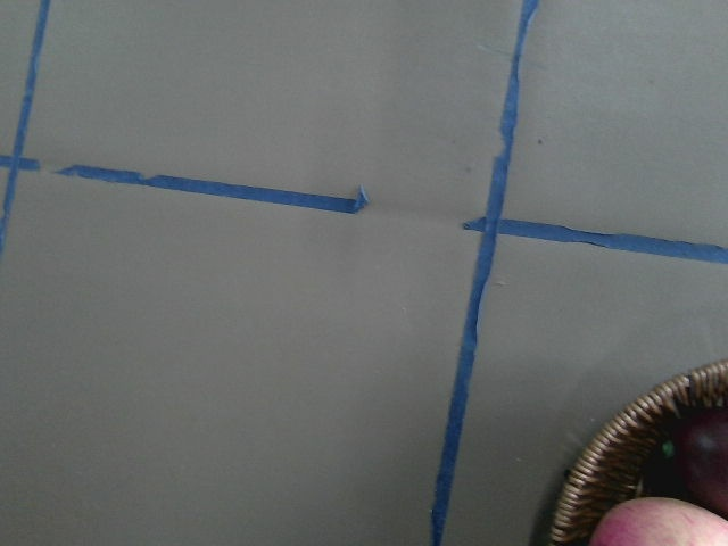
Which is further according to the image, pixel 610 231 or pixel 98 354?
pixel 98 354

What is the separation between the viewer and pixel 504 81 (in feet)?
1.135

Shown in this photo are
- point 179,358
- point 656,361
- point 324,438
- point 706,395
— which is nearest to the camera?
point 706,395

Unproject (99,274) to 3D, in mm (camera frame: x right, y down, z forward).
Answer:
(-206, 3, 408)

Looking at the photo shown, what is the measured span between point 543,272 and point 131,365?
304 millimetres

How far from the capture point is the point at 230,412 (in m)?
0.376

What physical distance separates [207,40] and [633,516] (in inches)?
16.23

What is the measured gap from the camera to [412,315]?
35.0cm

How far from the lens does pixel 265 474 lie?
0.367 meters

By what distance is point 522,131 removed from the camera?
34.1 cm

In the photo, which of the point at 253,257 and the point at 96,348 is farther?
the point at 96,348

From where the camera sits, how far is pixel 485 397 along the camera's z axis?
336mm

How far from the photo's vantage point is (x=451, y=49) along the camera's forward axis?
1.167 feet

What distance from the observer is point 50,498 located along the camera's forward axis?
40.5 cm

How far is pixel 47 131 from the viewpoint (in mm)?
428

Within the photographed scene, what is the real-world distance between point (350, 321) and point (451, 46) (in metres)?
0.199

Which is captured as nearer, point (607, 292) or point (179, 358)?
point (607, 292)

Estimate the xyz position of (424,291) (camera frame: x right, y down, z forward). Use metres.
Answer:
(0.039, 0.014, 0.349)

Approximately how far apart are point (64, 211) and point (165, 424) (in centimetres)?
18.9

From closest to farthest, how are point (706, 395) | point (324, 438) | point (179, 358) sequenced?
1. point (706, 395)
2. point (324, 438)
3. point (179, 358)

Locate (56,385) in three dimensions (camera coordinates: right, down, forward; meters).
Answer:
(-0.242, 0.089, 0.411)

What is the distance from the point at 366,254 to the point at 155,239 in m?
0.165

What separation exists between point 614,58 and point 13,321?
0.484 metres
